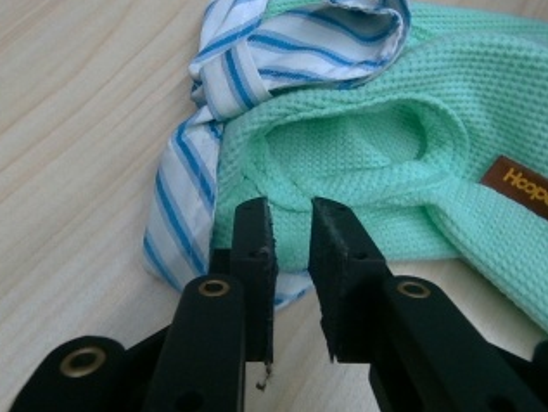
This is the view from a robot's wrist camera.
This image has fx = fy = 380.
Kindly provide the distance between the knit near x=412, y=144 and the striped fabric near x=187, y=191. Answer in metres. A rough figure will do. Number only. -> 0.08
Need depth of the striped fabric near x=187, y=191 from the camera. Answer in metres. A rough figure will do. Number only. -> 0.11
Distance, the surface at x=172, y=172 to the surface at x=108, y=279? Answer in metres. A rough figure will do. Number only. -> 0.05
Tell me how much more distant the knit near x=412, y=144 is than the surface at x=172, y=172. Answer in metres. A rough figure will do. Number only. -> 0.02
